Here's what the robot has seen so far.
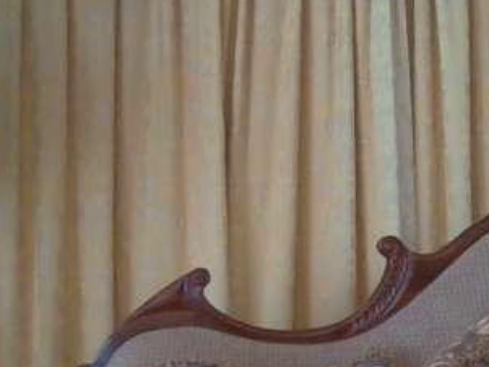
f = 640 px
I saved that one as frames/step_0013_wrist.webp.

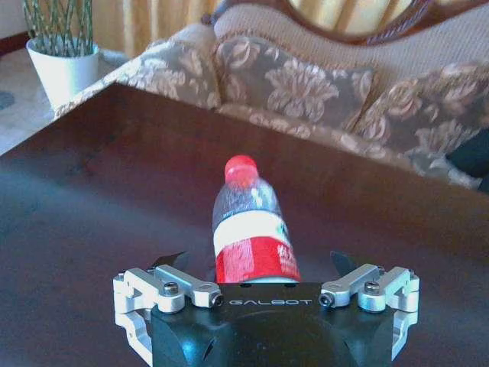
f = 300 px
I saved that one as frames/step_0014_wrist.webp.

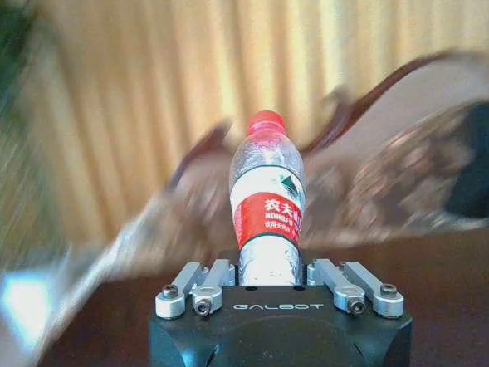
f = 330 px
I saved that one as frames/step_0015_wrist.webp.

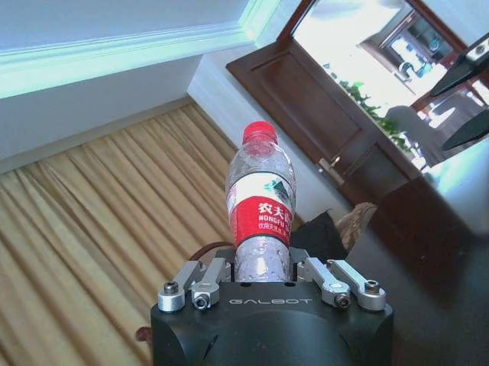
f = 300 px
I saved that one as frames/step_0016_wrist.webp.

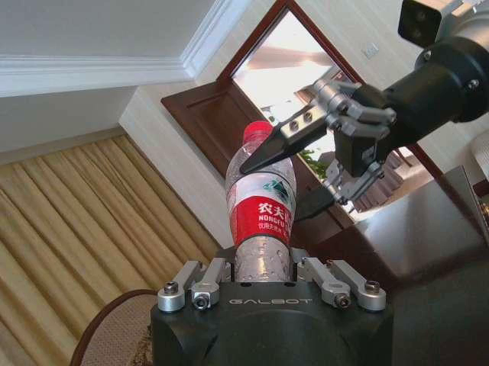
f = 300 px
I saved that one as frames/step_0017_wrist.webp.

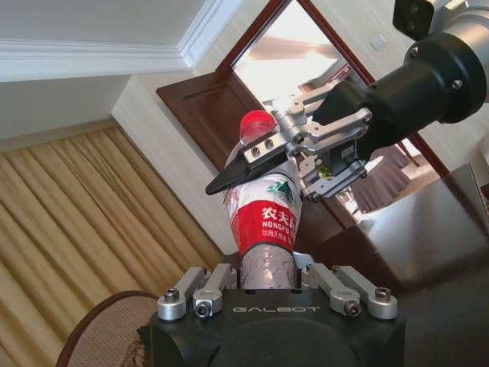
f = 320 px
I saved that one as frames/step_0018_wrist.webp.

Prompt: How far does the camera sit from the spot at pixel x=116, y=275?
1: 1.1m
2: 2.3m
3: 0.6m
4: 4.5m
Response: 2

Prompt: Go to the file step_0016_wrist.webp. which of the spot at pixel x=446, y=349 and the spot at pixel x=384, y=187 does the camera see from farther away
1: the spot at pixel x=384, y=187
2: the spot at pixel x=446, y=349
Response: 1

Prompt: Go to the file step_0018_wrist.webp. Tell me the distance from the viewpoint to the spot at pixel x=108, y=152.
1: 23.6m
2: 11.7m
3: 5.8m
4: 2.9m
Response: 4

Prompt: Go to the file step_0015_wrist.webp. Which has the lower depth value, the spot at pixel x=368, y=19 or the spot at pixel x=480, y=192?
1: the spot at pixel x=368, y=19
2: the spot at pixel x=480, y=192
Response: 2

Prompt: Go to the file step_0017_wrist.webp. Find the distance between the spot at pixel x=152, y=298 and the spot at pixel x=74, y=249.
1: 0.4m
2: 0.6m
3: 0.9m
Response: 3

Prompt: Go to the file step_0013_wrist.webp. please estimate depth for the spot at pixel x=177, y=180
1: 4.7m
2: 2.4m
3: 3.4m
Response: 2

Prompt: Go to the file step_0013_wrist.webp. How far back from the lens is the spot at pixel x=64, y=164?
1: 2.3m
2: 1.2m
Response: 1

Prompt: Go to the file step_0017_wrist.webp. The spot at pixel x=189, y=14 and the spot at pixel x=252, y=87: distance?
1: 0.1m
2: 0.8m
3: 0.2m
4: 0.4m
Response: 2

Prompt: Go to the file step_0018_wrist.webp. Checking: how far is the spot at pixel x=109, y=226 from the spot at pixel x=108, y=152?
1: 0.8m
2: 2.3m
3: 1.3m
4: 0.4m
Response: 1

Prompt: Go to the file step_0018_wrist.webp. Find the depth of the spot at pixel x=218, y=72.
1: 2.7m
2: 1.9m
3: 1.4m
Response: 1

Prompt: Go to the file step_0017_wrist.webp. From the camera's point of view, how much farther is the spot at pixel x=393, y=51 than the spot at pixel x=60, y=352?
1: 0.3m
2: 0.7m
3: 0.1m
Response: 1

